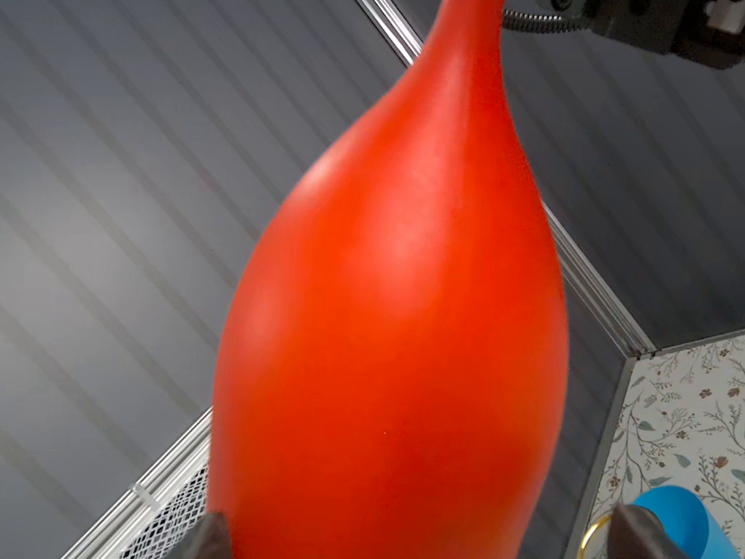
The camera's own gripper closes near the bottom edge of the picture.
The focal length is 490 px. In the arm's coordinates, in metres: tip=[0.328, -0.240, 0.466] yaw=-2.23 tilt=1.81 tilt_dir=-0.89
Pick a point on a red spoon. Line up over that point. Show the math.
Red spoon: pixel (395, 386)
Where the gripper would land: (415, 540)
Gap right in the image ≈ 0.020 m (as if seen from straight overhead; perspective puts the point's pixel left of the landing spot)
Gap up in the image ≈ -0.012 m (as if seen from straight overhead; perspective puts the point's pixel above the landing spot)
Image right, in the arm's axes = (cos(yaw), sin(yaw)) = (cos(-2.23), sin(-2.23)) = (-0.612, -0.790)
Image up, in the arm's axes = (-sin(yaw), cos(yaw)) = (0.790, -0.612)
Move = gap right · image right + gap up · image up = 0.020 · (-0.612, -0.790) + (-0.012) · (0.790, -0.612) = (-0.022, -0.008) m
New position = tip + move = (0.328, -0.240) + (-0.022, -0.008) = (0.306, -0.248) m
Length of the move = √((-0.022)² + (-0.008)²) = 0.023 m
Already lined up (within 0.02 m)? 0.023 ≥ 0.02, so no
